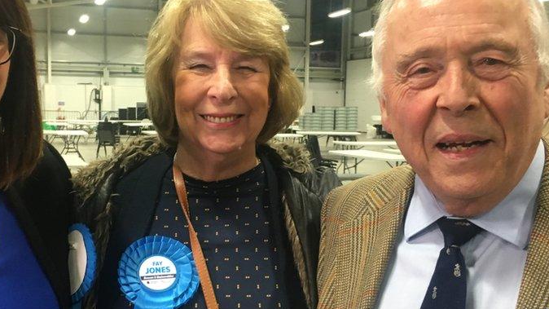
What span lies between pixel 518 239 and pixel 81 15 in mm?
19271

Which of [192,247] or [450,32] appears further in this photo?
[192,247]

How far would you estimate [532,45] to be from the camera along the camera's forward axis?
110cm

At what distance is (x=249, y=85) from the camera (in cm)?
153

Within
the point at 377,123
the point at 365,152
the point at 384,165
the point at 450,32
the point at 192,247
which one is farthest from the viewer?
the point at 377,123

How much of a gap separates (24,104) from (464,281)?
1.14m

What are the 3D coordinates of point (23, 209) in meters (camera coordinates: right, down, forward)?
(-0.63, 0.14, 1.29)

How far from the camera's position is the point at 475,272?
3.76 ft

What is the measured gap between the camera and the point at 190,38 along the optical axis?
1512 mm

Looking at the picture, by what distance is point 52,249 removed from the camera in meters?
1.32

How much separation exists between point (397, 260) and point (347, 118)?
602 inches

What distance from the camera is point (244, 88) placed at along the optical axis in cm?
151

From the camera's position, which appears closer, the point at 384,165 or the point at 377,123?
the point at 384,165

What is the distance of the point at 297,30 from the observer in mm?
20964

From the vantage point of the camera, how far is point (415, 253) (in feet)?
4.16

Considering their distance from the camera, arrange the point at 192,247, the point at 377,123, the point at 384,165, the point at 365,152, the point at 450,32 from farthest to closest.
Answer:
1. the point at 377,123
2. the point at 384,165
3. the point at 365,152
4. the point at 192,247
5. the point at 450,32

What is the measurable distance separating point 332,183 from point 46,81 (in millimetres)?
18920

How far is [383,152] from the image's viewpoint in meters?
8.09

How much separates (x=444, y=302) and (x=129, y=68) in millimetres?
19775

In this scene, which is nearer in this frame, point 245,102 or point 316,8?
point 245,102

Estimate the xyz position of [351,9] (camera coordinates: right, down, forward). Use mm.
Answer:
(2909, -5526, 20229)

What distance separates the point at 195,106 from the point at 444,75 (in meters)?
0.72

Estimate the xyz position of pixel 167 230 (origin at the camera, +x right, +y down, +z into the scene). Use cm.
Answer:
(-32, 22, 154)
